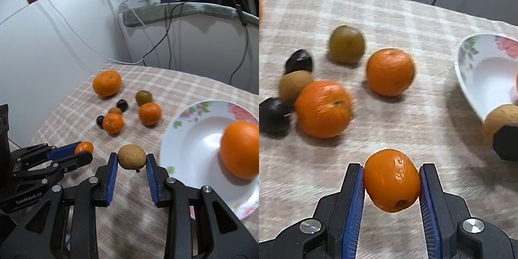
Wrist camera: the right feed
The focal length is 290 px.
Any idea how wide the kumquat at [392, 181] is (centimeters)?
Maybe 2.3 cm.
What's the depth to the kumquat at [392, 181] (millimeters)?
109 mm.
